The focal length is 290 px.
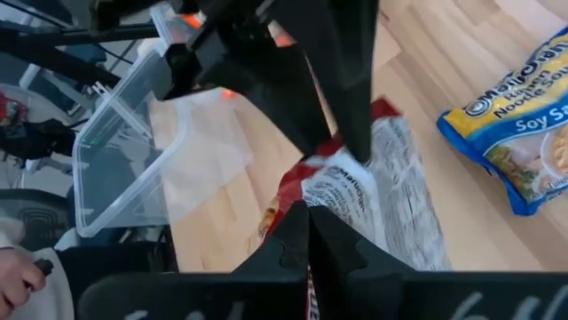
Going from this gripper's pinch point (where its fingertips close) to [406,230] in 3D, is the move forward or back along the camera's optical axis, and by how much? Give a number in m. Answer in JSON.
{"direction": "forward", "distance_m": 0.027}

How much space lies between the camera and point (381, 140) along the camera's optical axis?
13.2cm

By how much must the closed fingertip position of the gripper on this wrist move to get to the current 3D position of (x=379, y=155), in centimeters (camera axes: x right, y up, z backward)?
(3.4, 2.2, -2.1)

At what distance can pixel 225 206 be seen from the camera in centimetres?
45.9

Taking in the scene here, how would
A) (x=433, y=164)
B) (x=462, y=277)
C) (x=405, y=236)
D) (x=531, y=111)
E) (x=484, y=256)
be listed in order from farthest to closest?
(x=433, y=164) → (x=484, y=256) → (x=531, y=111) → (x=405, y=236) → (x=462, y=277)

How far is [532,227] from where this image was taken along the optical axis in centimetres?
25.2

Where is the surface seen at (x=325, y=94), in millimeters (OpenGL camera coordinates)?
(18, 28, -121)

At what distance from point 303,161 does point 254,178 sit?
12.25 inches

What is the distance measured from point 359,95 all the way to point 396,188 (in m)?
0.047

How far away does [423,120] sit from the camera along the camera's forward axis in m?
0.321

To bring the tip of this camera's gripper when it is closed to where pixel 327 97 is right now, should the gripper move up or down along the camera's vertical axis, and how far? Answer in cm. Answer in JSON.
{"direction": "up", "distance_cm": 4.6}

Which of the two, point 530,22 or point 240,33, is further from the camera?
point 530,22

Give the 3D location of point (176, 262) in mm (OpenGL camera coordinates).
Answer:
(-182, -174, -495)

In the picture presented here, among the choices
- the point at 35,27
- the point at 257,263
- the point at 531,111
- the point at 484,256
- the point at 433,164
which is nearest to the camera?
the point at 257,263

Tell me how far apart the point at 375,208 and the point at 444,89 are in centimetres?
26.0

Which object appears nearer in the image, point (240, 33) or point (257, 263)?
point (257, 263)

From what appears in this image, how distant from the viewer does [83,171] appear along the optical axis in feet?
1.486

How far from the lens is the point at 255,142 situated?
0.453 m

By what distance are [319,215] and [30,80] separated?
197.3 centimetres

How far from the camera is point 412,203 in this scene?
0.142 meters

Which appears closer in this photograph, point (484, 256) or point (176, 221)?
point (484, 256)

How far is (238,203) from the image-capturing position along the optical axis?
1.464 ft

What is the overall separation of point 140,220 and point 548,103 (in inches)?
19.62

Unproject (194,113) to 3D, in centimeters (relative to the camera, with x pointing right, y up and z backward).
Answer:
(-10.1, 5.7, -33.6)

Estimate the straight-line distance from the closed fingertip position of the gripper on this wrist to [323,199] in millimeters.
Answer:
7

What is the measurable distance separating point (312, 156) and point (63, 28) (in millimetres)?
581

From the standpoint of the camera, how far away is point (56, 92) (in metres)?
1.615
